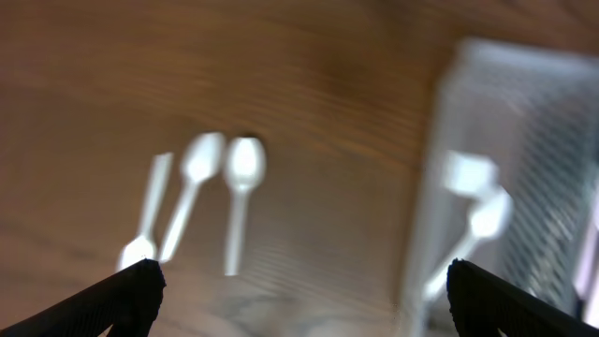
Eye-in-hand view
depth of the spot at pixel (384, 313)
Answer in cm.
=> 35.9 cm
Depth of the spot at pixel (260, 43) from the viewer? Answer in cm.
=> 38.1 cm
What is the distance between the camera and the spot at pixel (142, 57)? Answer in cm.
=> 38.7 cm
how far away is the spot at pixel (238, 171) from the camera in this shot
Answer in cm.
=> 37.0 cm
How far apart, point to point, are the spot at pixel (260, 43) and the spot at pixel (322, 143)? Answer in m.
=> 0.149 m
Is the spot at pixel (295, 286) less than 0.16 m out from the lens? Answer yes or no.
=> no
